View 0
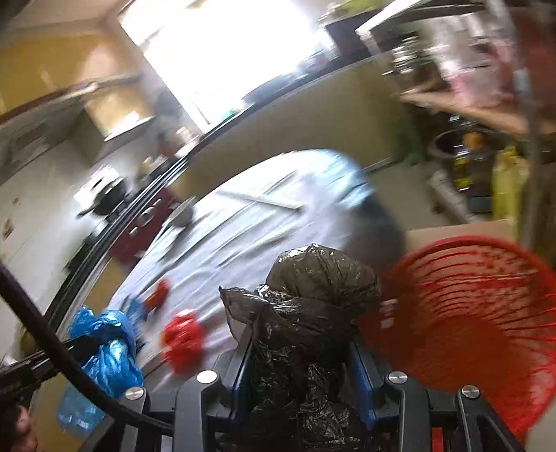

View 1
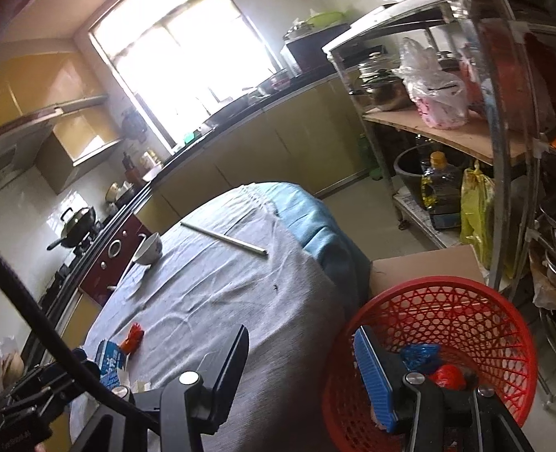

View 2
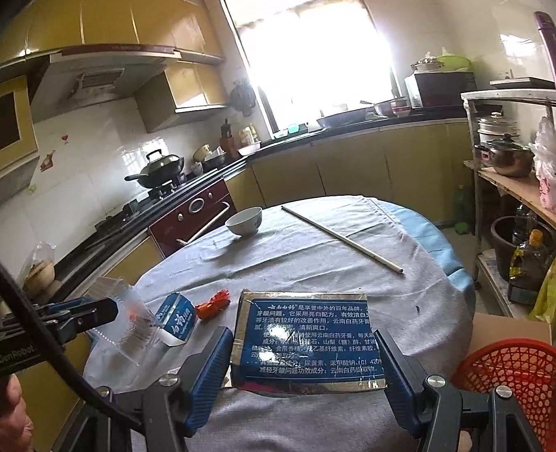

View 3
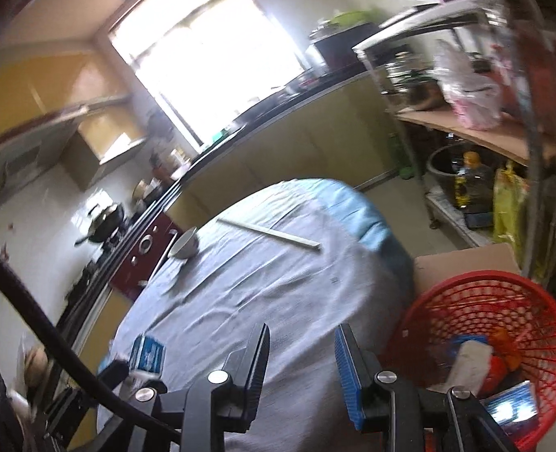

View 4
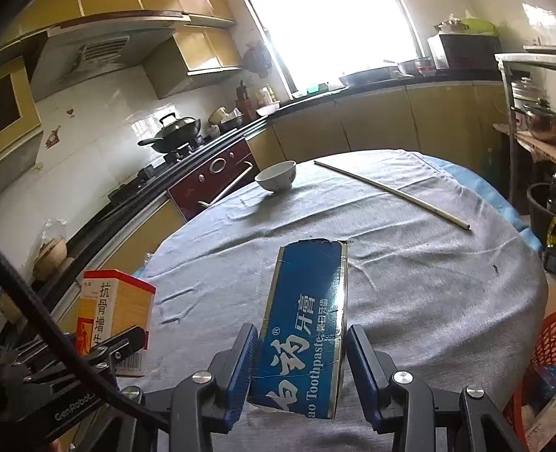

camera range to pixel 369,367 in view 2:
3.4 in.
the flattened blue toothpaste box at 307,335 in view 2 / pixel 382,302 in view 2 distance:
10.2 in.
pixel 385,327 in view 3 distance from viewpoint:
9.3 in.
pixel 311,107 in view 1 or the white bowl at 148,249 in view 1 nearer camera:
The white bowl at 148,249 in view 1.
